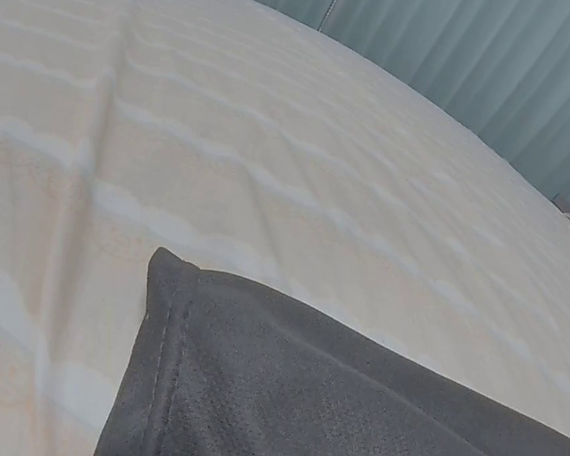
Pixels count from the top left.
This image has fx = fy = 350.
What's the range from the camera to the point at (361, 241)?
20.4 centimetres.
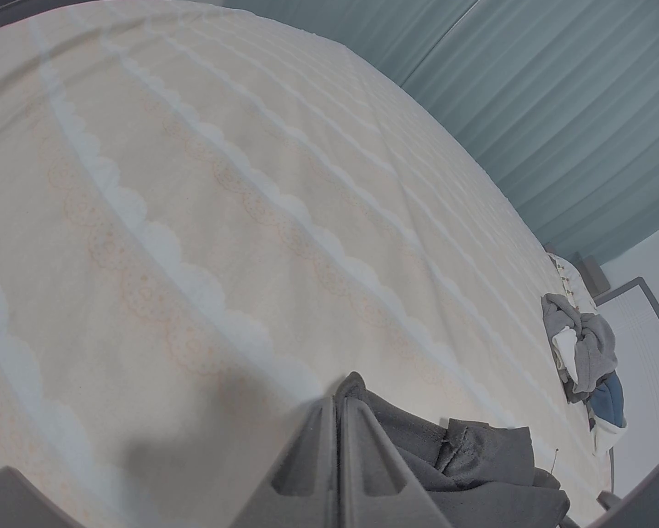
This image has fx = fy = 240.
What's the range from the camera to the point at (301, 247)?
13.5 centimetres.
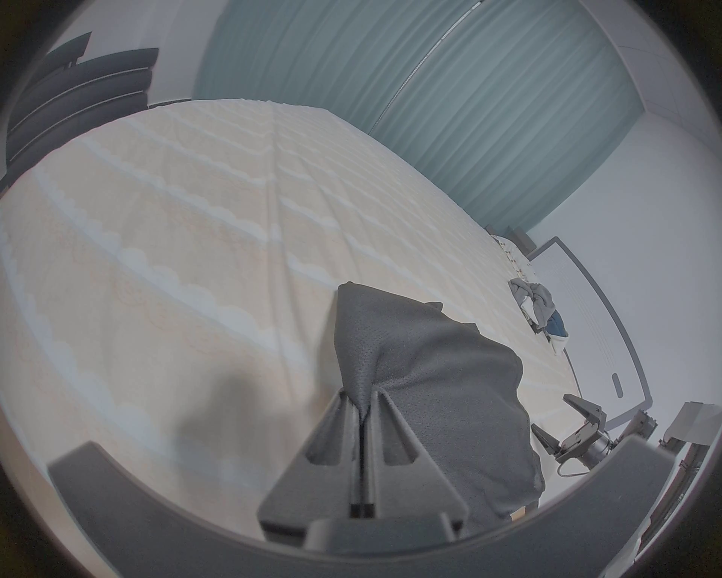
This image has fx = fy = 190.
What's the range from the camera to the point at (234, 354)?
9.2 centimetres.
